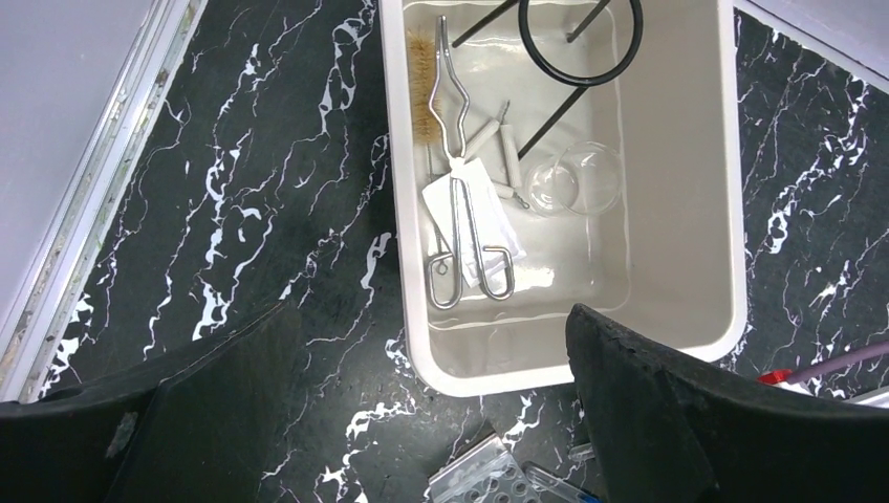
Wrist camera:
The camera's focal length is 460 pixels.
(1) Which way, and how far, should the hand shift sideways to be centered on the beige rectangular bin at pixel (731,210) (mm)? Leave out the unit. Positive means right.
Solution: 185
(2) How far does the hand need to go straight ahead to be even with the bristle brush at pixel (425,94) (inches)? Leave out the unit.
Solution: 10.2
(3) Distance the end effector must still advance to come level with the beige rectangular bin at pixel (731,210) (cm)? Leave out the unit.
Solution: 11.8
